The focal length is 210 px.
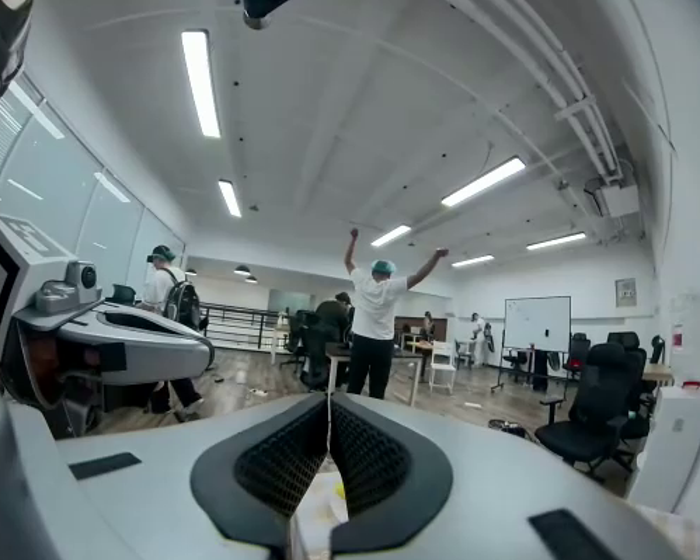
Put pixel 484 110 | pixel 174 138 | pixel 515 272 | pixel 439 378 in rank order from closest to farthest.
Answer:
1. pixel 484 110
2. pixel 174 138
3. pixel 439 378
4. pixel 515 272

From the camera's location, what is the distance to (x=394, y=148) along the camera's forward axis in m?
2.901

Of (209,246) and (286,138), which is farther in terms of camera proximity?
(209,246)

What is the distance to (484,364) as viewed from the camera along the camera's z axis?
5078 millimetres

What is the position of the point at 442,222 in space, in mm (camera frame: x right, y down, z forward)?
(2012, -1250, 4354)

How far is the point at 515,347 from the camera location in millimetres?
3255

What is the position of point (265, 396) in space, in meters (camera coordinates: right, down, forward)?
(-1.073, 1.505, 2.386)

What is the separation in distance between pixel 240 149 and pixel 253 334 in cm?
444.6

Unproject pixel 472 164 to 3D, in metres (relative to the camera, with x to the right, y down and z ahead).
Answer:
(1.871, -1.753, 2.794)

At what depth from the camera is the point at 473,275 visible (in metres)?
5.890

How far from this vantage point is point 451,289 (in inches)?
237.30

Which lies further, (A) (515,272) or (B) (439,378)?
(A) (515,272)

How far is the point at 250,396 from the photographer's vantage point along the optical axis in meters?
2.297

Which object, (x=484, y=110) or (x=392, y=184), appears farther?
(x=392, y=184)

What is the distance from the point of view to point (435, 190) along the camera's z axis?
3574mm

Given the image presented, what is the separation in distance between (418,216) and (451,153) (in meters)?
1.825

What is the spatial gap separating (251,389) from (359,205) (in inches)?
158.63

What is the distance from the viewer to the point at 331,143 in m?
2.997

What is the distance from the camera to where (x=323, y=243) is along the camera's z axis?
539.5cm

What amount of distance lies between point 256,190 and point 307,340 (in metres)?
3.712

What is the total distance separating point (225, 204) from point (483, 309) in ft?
23.984

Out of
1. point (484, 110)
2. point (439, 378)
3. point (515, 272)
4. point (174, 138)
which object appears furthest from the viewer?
point (515, 272)

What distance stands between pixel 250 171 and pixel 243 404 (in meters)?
4.002
